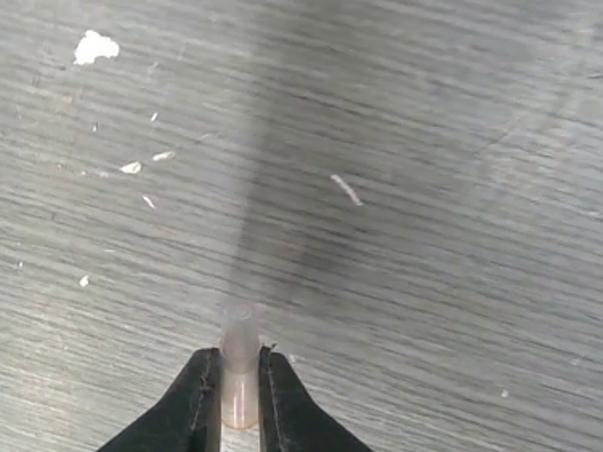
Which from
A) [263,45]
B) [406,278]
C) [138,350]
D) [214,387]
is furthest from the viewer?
[138,350]

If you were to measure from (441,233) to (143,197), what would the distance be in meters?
0.072

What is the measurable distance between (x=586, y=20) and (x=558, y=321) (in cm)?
6.9

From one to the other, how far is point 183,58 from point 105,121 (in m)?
0.025

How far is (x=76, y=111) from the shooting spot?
14.7 cm

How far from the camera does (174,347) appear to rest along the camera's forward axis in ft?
0.573

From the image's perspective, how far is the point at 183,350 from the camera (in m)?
0.175

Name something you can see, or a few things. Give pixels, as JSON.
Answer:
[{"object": "small translucent pinkish cap", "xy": [241, 348]}]

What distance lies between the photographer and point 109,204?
0.157 meters

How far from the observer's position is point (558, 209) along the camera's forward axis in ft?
0.473

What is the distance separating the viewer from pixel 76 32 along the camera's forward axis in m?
0.139

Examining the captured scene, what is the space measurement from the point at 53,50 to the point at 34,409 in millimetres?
117

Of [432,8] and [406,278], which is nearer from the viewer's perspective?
[432,8]

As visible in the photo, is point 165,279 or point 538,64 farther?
point 165,279

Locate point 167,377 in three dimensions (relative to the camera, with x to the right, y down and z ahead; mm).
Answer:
(-39, 45, 180)

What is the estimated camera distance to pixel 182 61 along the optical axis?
0.140m

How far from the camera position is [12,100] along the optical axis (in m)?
0.148

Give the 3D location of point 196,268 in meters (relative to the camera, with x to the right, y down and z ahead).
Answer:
(-0.027, 0.011, 0.162)
